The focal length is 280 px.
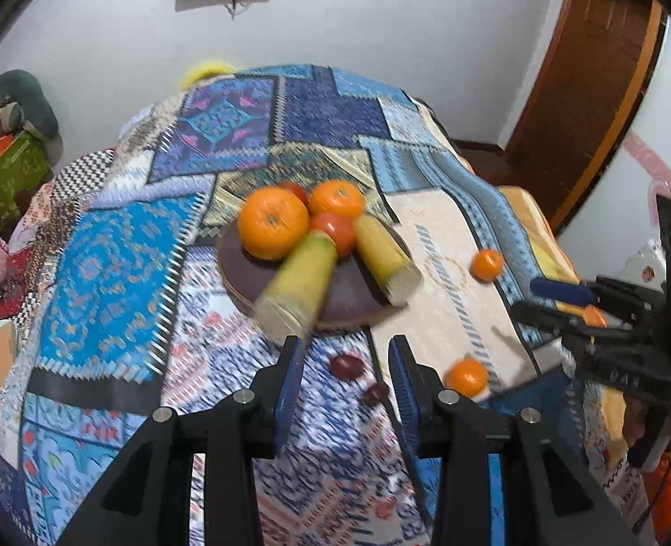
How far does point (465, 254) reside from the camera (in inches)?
12.20

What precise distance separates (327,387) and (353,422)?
0.103 feet

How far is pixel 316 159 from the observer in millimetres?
386

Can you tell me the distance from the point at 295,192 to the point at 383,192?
0.15m

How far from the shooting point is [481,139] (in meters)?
1.83

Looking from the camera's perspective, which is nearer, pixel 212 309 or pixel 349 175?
pixel 212 309

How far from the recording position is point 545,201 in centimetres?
152.6

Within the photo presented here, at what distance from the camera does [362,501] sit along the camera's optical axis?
13.2cm

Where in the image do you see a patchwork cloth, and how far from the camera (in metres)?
(119, 270), 0.233 metres

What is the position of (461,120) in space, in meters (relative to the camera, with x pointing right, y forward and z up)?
(0.884, 1.628, 1.080)

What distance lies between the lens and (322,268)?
213 mm

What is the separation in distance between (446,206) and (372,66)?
4.235 ft

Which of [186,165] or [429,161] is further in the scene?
[429,161]

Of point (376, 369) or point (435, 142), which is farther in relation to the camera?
point (435, 142)

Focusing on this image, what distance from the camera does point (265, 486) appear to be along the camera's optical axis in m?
0.13

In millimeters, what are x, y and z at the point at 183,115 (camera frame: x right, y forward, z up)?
(-280, 396, 283)

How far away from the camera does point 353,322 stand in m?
0.21

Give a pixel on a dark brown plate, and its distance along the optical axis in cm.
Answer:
(347, 297), 24.6 cm

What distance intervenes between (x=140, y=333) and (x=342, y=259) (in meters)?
0.21
